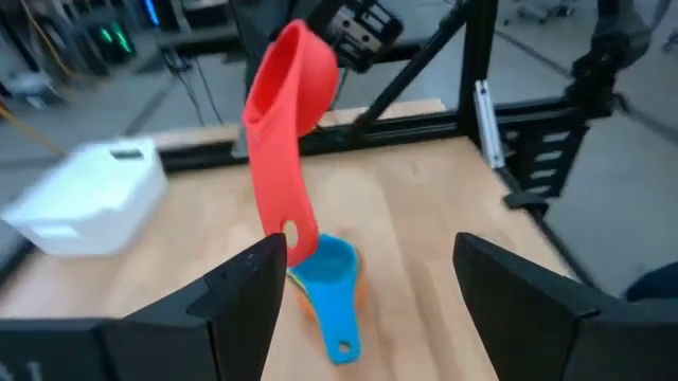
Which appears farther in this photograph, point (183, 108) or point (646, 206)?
point (183, 108)

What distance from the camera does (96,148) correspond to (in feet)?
1.95

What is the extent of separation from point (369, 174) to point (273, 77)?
42.1cm

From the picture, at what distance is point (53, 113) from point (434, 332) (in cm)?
389.7

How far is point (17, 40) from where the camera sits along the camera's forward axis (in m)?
3.18

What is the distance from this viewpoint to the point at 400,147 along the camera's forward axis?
25.73 inches

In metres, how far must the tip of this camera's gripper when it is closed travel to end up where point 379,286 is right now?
0.32

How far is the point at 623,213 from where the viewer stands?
5.035 feet

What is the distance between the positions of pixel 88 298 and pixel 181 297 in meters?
0.48

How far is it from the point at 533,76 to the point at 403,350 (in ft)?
9.55

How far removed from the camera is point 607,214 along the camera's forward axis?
1540mm

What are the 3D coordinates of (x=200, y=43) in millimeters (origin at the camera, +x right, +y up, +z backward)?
(-376, 401, -910)

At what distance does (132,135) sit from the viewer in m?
2.58

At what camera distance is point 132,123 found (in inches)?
108.27

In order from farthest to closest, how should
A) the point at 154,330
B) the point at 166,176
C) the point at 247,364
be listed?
1. the point at 166,176
2. the point at 247,364
3. the point at 154,330

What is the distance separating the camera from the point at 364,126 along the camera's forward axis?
0.63 meters

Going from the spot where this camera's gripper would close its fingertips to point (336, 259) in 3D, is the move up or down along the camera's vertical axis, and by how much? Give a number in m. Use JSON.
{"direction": "down", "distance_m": 0.054}

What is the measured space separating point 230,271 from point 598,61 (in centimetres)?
74.6

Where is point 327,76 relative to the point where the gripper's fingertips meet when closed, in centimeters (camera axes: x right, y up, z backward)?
(-1.7, 7.5, -5.5)

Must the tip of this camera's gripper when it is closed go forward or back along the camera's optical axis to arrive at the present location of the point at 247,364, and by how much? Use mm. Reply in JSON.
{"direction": "back", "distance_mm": 34}

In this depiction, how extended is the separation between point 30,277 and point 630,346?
643 mm

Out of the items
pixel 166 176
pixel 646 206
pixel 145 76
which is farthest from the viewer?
pixel 145 76

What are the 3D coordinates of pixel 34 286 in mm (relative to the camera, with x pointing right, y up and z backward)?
(-415, -125, -459)

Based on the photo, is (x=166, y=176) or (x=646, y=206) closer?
(x=166, y=176)

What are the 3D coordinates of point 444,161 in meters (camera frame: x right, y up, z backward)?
(0.181, 0.057, -0.605)

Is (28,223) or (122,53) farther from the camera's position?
(122,53)

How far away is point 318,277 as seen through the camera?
36.4 centimetres
